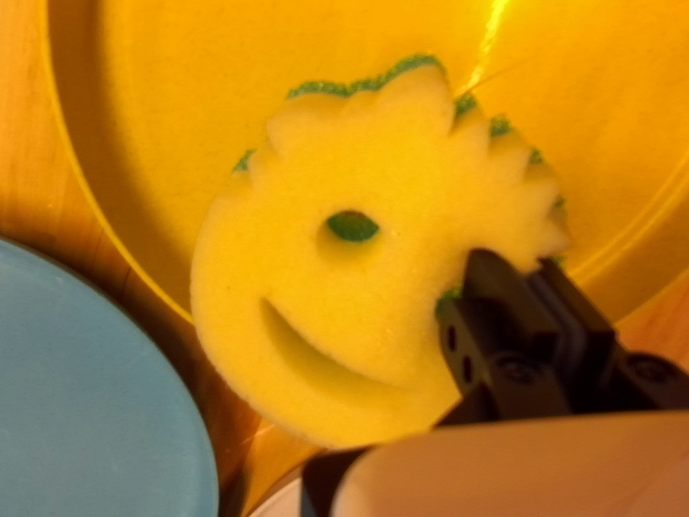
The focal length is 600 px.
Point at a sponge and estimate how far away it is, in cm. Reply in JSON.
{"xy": [369, 273], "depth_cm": 14.8}
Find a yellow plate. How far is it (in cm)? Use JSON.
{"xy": [632, 102], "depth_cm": 21.7}
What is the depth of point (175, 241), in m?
0.24
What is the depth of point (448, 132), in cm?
13.3
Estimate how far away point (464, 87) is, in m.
0.21
